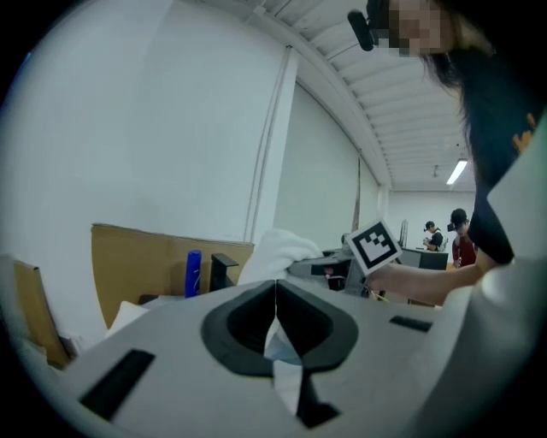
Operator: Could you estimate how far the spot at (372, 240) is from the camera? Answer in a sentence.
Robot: The depth of the spot at (372, 240) is 15.6 cm.
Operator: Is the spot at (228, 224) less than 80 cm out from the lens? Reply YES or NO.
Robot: YES.
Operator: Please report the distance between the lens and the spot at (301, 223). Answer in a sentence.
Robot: The spot at (301, 223) has a depth from the camera of 103.1 cm.
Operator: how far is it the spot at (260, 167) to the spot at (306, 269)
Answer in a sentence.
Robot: The distance separating the spot at (260, 167) and the spot at (306, 269) is roughly 48.9 cm.
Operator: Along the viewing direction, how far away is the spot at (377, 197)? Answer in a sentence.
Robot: The camera's distance to the spot at (377, 197) comes out to 275.2 cm.
